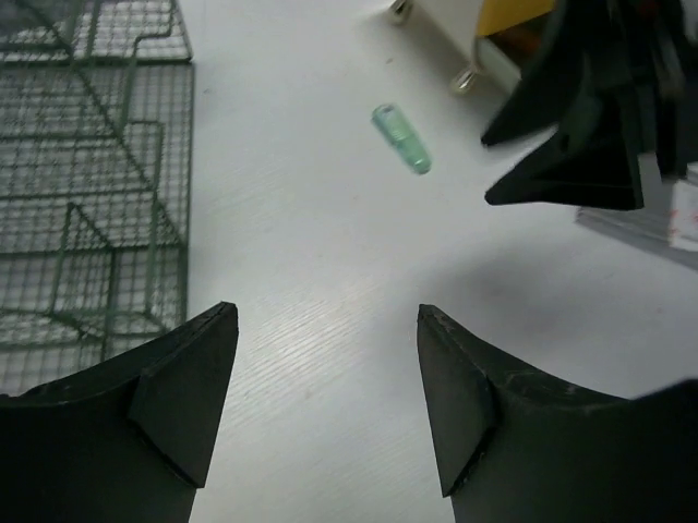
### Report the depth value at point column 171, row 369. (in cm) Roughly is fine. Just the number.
9

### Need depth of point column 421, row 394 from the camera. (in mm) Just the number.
350

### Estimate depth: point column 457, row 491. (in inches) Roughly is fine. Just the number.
4

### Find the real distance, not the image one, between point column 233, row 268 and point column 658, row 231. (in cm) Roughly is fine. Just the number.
40

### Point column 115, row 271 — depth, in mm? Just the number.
370

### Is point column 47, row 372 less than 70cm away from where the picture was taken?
yes

